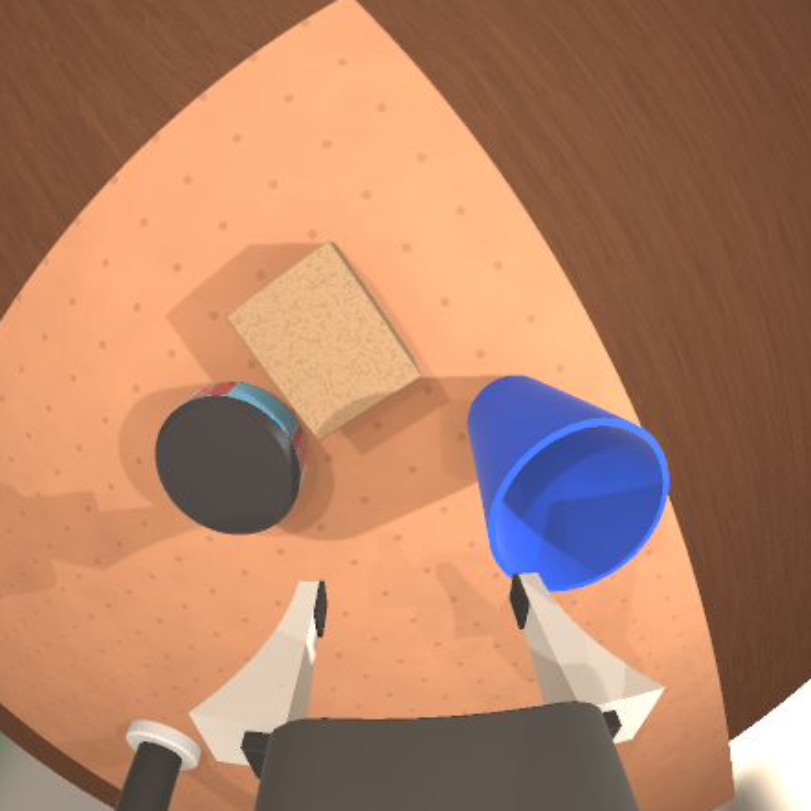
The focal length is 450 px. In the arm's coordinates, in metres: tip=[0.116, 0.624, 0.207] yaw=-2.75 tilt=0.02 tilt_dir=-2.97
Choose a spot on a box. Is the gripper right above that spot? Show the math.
Box: pixel (323, 342)
Spot straight below the gripper: (401, 449)
Offset right in the picture ≈ -0.036 m
Offset up in the picture ≈ 0.072 m
Picture right, in the arm's axes = (cos(yaw), sin(yaw)) = (cos(-2.75), sin(-2.75)) = (-0.924, -0.382)
Picture up, in the arm's axes = (-sin(yaw), cos(yaw)) = (0.382, -0.924)
Move = offset right · picture right + offset up · picture up = -0.036 · (-0.924, -0.382) + 0.072 · (0.382, -0.924) = (0.061, -0.053) m
Goal = tip + move = (0.116, 0.624) + (0.061, -0.053) = (0.177, 0.571) m
Length of the move = √(0.061² + (-0.053)²) = 0.081 m
Lined up (within 0.02 m)? 0.081 ≥ 0.02, so no
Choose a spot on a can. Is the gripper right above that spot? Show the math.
Can: pixel (232, 457)
Spot straight below the gripper: (401, 449)
Offset right in the picture ≈ -0.090 m
Offset up in the picture ≈ 0.013 m
Picture right, in the arm's axes = (cos(yaw), sin(yaw)) = (cos(-2.75), sin(-2.75)) = (-0.924, -0.382)
Picture up, in the arm's axes = (-sin(yaw), cos(yaw)) = (0.382, -0.924)
Move = offset right · picture right + offset up · picture up = -0.090 · (-0.924, -0.382) + 0.013 · (0.382, -0.924) = (0.088, 0.022) m
Goal = tip + move = (0.116, 0.624) + (0.088, 0.022) = (0.204, 0.646) m
Length of the move = √(0.088² + 0.022²) = 0.091 m
Lined up (within 0.02 m)? 0.091 ≥ 0.02, so no
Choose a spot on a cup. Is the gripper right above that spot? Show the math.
Cup: pixel (566, 487)
Spot straight below the gripper: (401, 449)
Offset right in the picture ≈ 0.086 m
Offset up in the picture ≈ -0.006 m
Picture right, in the arm's axes = (cos(yaw), sin(yaw)) = (cos(-2.75), sin(-2.75)) = (-0.924, -0.382)
Picture up, in the arm's axes = (-sin(yaw), cos(yaw)) = (0.382, -0.924)
Move = offset right · picture right + offset up · picture up = 0.086 · (-0.924, -0.382) + (-0.006) · (0.382, -0.924) = (-0.082, -0.027) m
Goal = tip + move = (0.116, 0.624) + (-0.082, -0.027) = (0.034, 0.597) m
Length of the move = √((-0.082)² + (-0.027)²) = 0.086 m
Lined up (within 0.02 m)? 0.086 ≥ 0.02, so no
